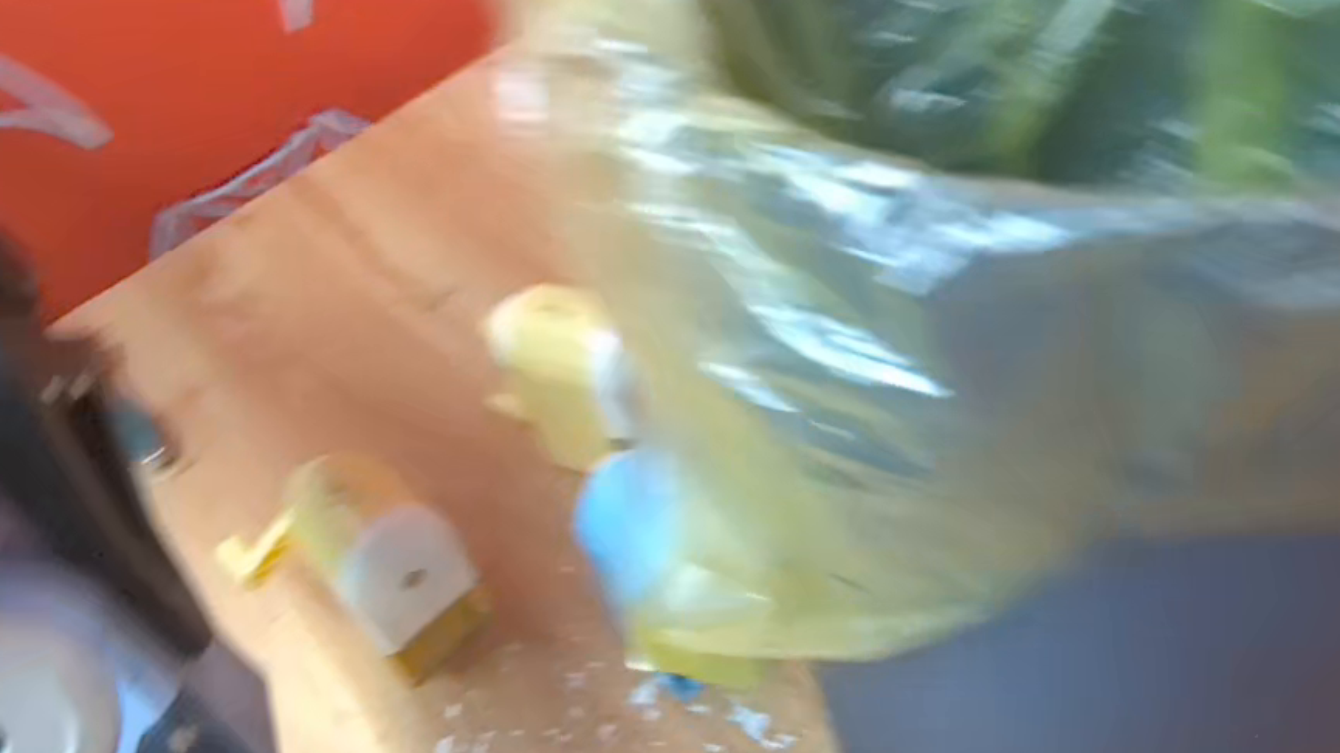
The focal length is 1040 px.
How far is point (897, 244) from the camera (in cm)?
13.4
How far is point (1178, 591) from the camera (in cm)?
17.8
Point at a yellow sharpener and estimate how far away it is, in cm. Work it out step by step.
Position in the image: (372, 536)
Endpoints: (284, 497), (451, 653)
Apparent size = √((451 - 284)² + (653 - 497)²) = 229 px
True size ≈ 9.3 cm
Depth = focal length · true size / apparent size = 1040 · 9.3 / 229 = 42.2 cm
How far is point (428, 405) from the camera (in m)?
0.568
